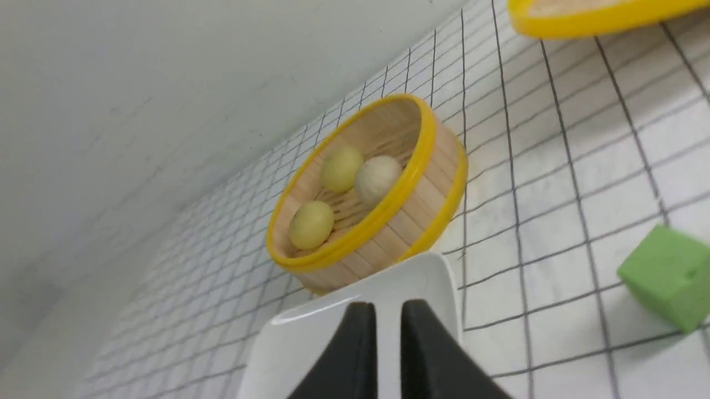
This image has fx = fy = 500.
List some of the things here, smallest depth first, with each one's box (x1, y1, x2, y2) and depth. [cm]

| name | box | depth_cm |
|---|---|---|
| green block | [617, 226, 710, 332] | 25.0 |
| round wooden steamer basket | [267, 94, 468, 294] | 42.1 |
| white plastic container | [237, 253, 462, 399] | 47.3 |
| pale yellow ball | [289, 201, 334, 250] | 51.8 |
| pale yellow ball | [321, 145, 363, 193] | 55.5 |

